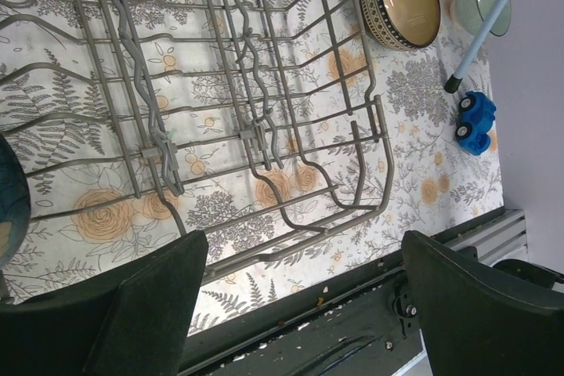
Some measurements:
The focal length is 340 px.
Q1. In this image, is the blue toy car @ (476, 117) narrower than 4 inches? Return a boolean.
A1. True

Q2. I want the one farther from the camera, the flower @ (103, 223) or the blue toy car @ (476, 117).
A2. The blue toy car

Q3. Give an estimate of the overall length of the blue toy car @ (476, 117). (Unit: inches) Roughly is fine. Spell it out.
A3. Four inches

